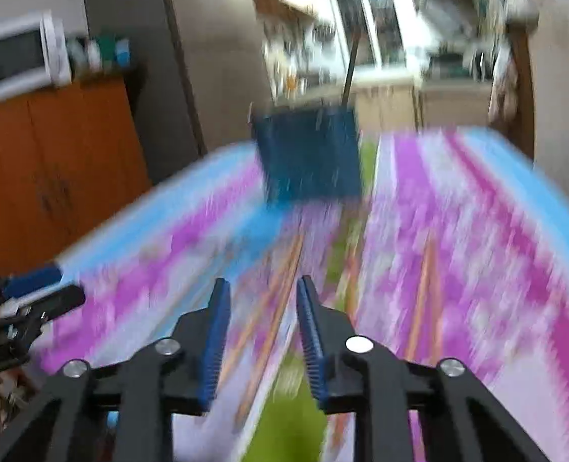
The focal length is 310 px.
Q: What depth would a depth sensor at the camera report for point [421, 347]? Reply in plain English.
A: About 194 mm.
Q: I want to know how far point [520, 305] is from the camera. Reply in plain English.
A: The camera is 194 mm from point [520, 305].
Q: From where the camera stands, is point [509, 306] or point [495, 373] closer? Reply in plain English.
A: Point [495, 373] is in front.
